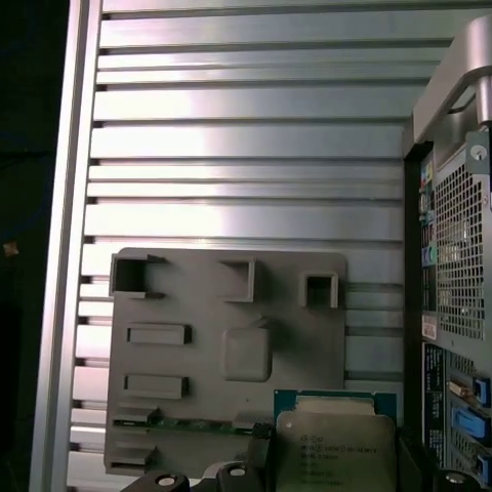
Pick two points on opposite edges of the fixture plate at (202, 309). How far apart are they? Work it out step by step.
Actual span ≈ 21.1 cm
Edge pixels: (110, 358), (345, 365)
Span in pixels = √((345 - 110)² + (365 - 358)²) = 235 px
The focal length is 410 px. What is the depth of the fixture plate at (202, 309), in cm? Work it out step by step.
Distance = focal length · actual span / span in pixels = 410 · 21.1 / 235 = 36.8 cm
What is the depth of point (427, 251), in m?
0.320
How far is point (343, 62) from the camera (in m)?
0.383
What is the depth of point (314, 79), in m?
0.383
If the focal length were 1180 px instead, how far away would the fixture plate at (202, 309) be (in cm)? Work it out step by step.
Distance = focal length · actual span / span in pixels = 1180 · 21.1 / 235 = 105.9 cm
